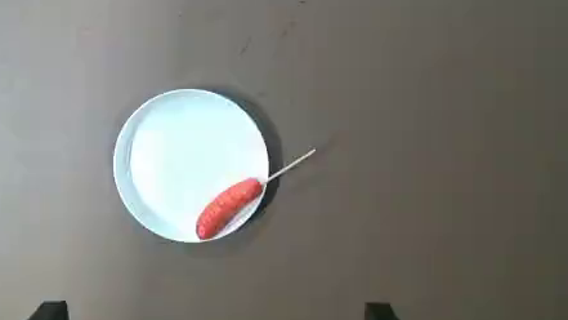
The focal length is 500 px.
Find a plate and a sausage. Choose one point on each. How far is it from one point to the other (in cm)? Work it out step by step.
Plate: at (189, 143), depth ≈ 59.4 cm
Sausage: at (241, 194), depth ≈ 57.6 cm
Gap across the image ≈ 8.4 cm
Depth gap = 59.4 - 57.6 = 1.8 cm
Distance = √(gap across the image² + depth gap²) = √(8.4² + 1.8²) = 8.6 cm
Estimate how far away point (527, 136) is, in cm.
58.1
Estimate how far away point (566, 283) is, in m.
0.599
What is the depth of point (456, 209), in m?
0.596
